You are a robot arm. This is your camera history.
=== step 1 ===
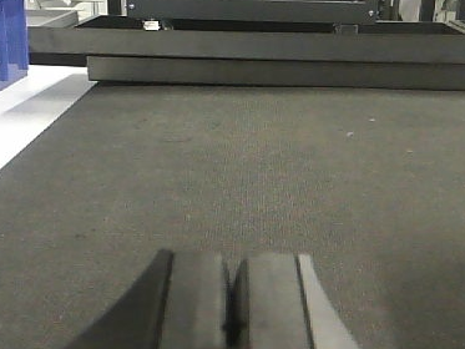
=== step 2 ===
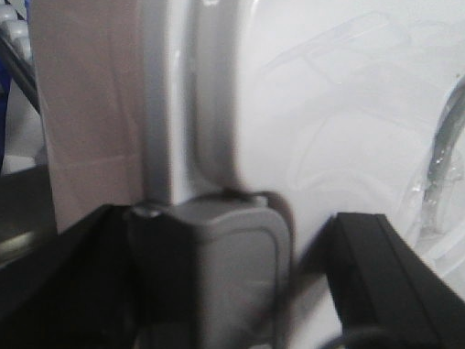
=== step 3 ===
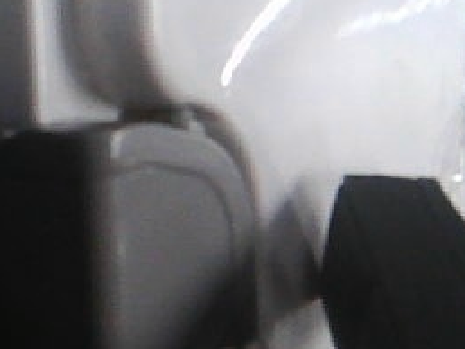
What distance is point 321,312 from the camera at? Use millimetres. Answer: 126 millimetres
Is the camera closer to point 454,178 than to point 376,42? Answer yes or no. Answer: no
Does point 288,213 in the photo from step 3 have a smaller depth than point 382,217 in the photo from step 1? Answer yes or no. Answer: yes
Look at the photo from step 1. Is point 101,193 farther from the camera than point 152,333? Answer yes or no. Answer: yes
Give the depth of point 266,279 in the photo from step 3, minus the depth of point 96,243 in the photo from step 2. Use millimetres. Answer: 28 millimetres
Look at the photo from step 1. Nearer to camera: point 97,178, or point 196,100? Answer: point 97,178
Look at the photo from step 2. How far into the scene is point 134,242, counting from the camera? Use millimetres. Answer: 95 millimetres
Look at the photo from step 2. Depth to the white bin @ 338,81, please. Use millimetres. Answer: 103 millimetres
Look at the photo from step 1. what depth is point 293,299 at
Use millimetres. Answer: 95 millimetres
